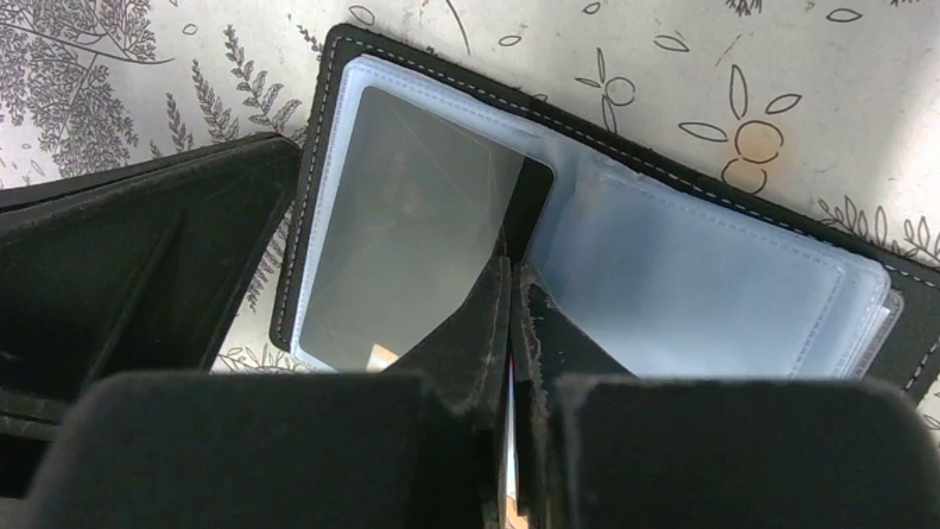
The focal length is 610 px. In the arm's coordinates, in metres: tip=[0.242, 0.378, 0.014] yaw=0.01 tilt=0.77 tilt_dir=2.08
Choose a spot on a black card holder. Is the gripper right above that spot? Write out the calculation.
Black card holder: at (939, 313)
Going straight down, the gripper lands at: (525, 266)
Error right in the image ≈ 0.089 m
Error up in the image ≈ 0.003 m
Image right, in the arm's axes = (cos(yaw), sin(yaw)) = (cos(0.01), sin(0.01)) = (1.000, 0.010)
Image up, in the arm's axes = (-sin(yaw), cos(yaw)) = (-0.010, 1.000)
Move = error right × image right + error up × image up = 0.089 × (1.000, 0.010) + 0.003 × (-0.010, 1.000) = (0.089, 0.004) m
Target = tip + move = (0.242, 0.378) + (0.089, 0.004) = (0.331, 0.382) m
Distance to move = √(0.089² + 0.004²) = 0.089 m
Lined up (within 0.02 m)? 0.089 ≥ 0.02, so no
